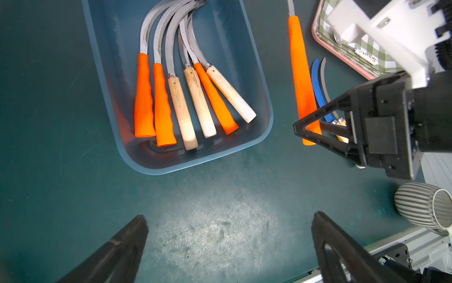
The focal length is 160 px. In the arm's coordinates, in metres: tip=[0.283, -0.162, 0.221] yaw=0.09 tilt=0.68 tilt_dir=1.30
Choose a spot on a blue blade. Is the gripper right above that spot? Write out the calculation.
Blue blade: at (318, 90)
Going straight down, the gripper lands at: (193, 185)
Gap right in the picture ≈ 0.310 m
Gap up in the picture ≈ 0.213 m
Picture right, in the arm's axes = (cos(yaw), sin(yaw)) = (cos(0.09), sin(0.09)) = (0.996, 0.090)
Picture up, in the arm's axes = (-sin(yaw), cos(yaw)) = (-0.090, 0.996)
Move = gap right * picture right + gap up * picture up = 0.310 * (0.996, 0.090) + 0.213 * (-0.090, 0.996) = (0.290, 0.240) m
New position = tip + move = (0.283, -0.162) + (0.290, 0.240) = (0.573, 0.078) m
Distance to move = sqrt(0.290^2 + 0.240^2) = 0.376 m
Lined up (within 0.02 m)? 0.376 >= 0.02, so no
